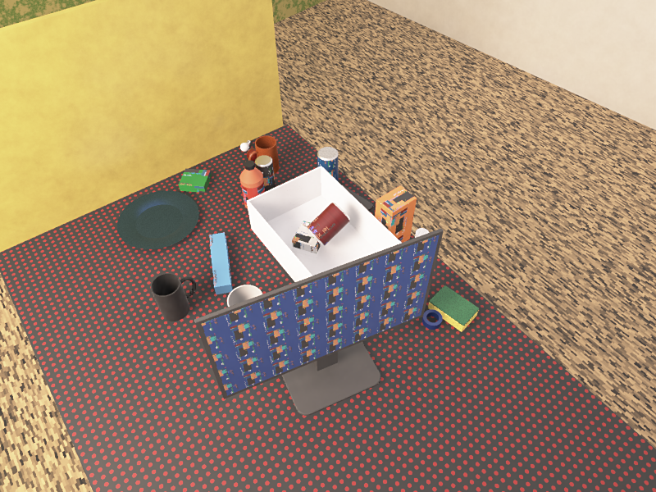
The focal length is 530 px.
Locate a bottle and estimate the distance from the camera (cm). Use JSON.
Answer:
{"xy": [251, 181], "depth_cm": 156.7}

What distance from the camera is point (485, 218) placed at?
2733 millimetres

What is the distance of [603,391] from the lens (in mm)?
2115

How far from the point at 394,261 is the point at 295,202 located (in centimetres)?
64.6

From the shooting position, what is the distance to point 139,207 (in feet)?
5.43

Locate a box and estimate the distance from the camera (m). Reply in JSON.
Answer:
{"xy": [305, 239], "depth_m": 1.533}

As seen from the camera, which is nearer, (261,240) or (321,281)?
(321,281)

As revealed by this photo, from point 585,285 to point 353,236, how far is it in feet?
4.71

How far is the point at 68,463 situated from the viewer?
195.1cm

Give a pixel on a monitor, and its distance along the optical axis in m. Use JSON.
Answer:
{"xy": [321, 325], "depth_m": 1.119}

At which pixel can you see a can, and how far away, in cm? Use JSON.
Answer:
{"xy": [328, 224], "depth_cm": 146.0}

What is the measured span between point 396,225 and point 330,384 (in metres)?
0.48

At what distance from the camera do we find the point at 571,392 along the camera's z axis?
125.7 cm

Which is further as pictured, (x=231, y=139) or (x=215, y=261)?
(x=231, y=139)

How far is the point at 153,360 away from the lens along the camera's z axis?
1322 mm

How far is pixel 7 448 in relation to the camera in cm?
198.8

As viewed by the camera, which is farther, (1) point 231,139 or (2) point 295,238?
(1) point 231,139

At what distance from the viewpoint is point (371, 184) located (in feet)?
9.53

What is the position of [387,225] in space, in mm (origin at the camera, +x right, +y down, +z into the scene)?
(165, -58, 1462)

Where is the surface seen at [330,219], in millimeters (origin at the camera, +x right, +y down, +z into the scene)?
(8, -74, 1461)

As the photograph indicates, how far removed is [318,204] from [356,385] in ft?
2.05
